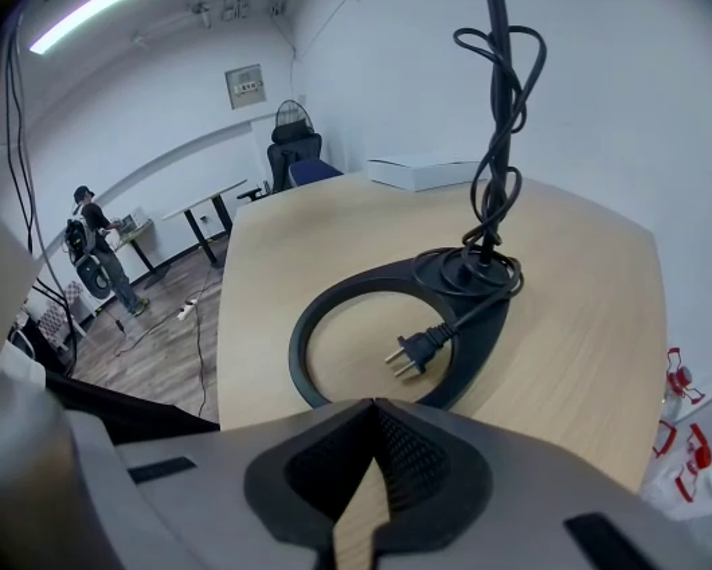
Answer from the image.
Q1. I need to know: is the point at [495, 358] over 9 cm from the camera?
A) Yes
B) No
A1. A

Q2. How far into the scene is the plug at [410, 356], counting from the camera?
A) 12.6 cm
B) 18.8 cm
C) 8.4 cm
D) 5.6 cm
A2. A

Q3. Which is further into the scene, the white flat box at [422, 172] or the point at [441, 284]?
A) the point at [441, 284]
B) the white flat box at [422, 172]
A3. B

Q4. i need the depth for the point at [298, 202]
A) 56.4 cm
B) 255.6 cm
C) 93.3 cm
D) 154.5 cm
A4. A

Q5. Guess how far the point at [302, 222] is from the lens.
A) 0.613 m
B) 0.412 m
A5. B

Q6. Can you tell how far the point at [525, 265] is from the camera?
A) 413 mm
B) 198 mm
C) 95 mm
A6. B

